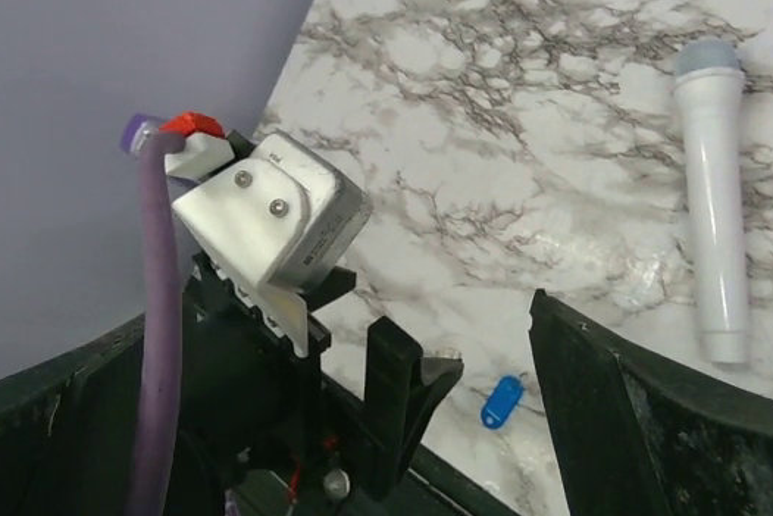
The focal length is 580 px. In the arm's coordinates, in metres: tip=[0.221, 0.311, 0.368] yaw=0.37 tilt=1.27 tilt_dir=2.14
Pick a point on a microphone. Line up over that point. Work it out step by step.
Microphone: pixel (710, 78)
Where the gripper would land: (642, 393)
Error right in the picture ≈ 0.089 m
Error up in the picture ≈ 0.208 m
Picture right, in the arm's axes = (cos(yaw), sin(yaw)) = (cos(0.37), sin(0.37)) = (0.932, 0.362)
Picture up, in the arm's axes = (-sin(yaw), cos(yaw)) = (-0.362, 0.932)
Move = error right · picture right + error up · picture up = 0.089 · (0.932, 0.362) + 0.208 · (-0.362, 0.932) = (0.008, 0.226) m
New position = tip + move = (0.221, 0.311) + (0.008, 0.226) = (0.229, 0.537) m
Length of the move = √(0.008² + 0.226²) = 0.226 m
Already lined up (within 0.02 m)? 0.226 ≥ 0.02, so no
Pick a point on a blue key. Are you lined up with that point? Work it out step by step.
Blue key: pixel (501, 403)
Where the gripper would land: (642, 393)
Error right in the picture ≈ -0.111 m
Error up in the picture ≈ -0.001 m
Picture right, in the arm's axes = (cos(yaw), sin(yaw)) = (cos(0.37), sin(0.37)) = (0.932, 0.362)
Picture up, in the arm's axes = (-sin(yaw), cos(yaw)) = (-0.362, 0.932)
Move = error right · picture right + error up · picture up = -0.111 · (0.932, 0.362) + (-0.001) · (-0.362, 0.932) = (-0.103, -0.041) m
New position = tip + move = (0.221, 0.311) + (-0.103, -0.041) = (0.118, 0.270) m
Length of the move = √((-0.103)² + (-0.041)²) = 0.111 m
Lined up (within 0.02 m)? 0.111 ≥ 0.02, so no
